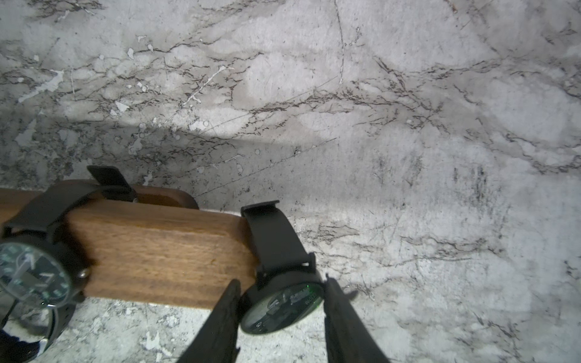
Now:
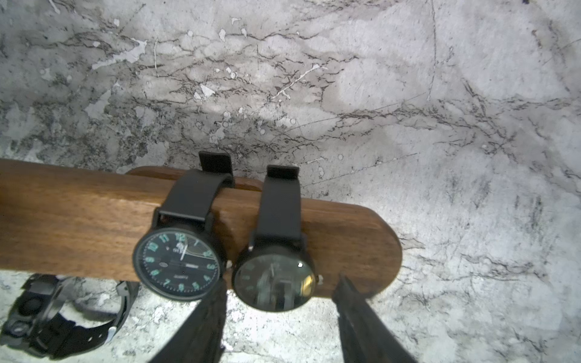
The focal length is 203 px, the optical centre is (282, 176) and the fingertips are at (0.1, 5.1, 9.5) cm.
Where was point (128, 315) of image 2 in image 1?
[67, 327]
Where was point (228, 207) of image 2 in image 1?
[78, 217]
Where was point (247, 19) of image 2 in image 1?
[152, 35]
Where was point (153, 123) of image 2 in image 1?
[76, 143]
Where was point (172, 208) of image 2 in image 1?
[22, 221]
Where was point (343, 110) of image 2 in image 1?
[254, 105]
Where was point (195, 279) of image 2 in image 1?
[55, 287]
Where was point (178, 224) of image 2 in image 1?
[25, 236]
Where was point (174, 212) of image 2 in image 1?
[22, 224]
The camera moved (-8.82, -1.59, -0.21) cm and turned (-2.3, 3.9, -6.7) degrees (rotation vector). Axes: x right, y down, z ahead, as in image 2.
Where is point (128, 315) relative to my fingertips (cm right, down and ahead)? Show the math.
Same point in image 1: (67, 327)
Lens distortion: small
Corrected for the turn = (67, 327) rotated by (2.3, -3.9, 6.7) degrees = (25, 298)
Parallax in x = 25 - 128 = -103 px
Pixels from centre = 25 - 282 = -257 px
Depth = (focal length * move right - pixels from centre * move ahead) / parallax = (203 * (-8.82) - (-257) * (-0.21)) / (-103) = (-1790.46 - 53.97) / (-103) = -1844.43 / (-103) = 17.9 cm
Right of the camera ~ -13.6 cm
Down from the camera ~ 11.5 cm
Offset = (right, down, depth) - fingertips = (-13.6, 11.5, 17.9) - (0.1, 5.1, 9.5) = (-13.7, 6.4, 8.4) cm
If I closed now, would that point be between the fingertips? no
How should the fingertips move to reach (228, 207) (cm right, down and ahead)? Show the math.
Same point in image 1: (78, 217)
Lens distortion: small
Corrected for the turn = (78, 217) rotated by (2.3, -3.9, 6.7) degrees = (46, 185)
Parallax in x = 46 - 228 = -182 px
Pixels from centre = 46 - 282 = -236 px
Depth = (focal length * move right - pixels from centre * move ahead) / parallax = (203 * (-8.82) - (-236) * (-0.21)) / (-182) = (-1790.46 - 49.56) / (-182) = -1840.02 / (-182) = 10.1 cm
Right of the camera = (x - centre x) * depth / focal length = (228 - 282) * 10.1 / 203 = -2.7 cm
Down from the camera = (y - centre y) * depth / focal length = (207 - 176) * 10.1 / 203 = 1.5 cm
Offset = (right, down, depth) - fingertips = (-2.7, 1.5, 10.1) - (0.1, 5.1, 9.5) = (-2.8, -3.6, 0.6) cm
If I closed now, would that point be between the fingertips? no
